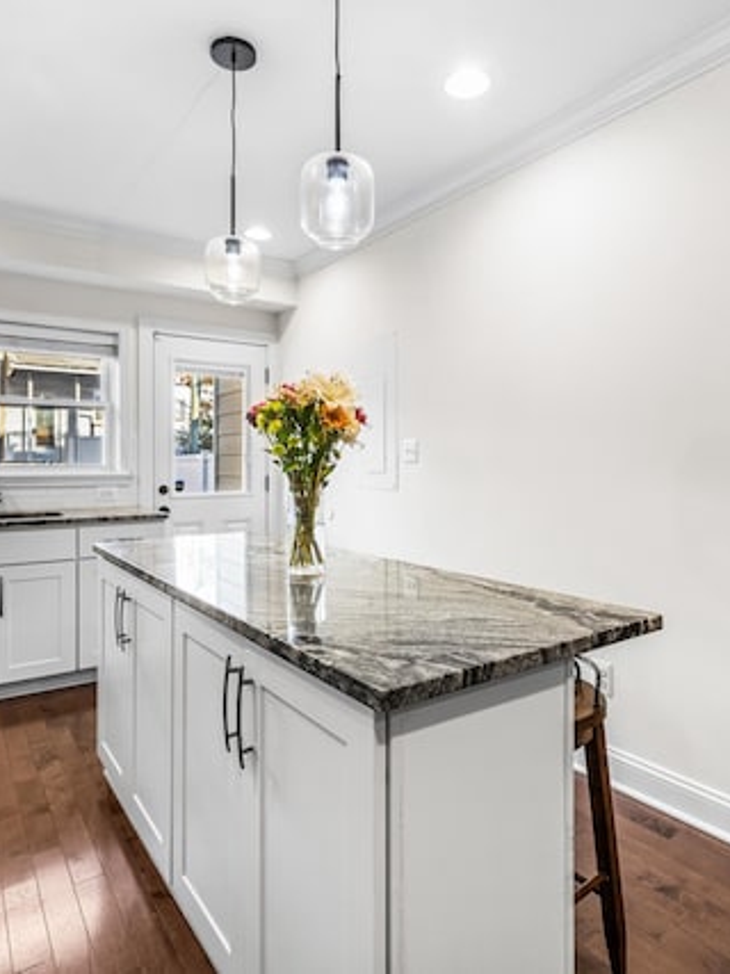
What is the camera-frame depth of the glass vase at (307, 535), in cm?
193.8
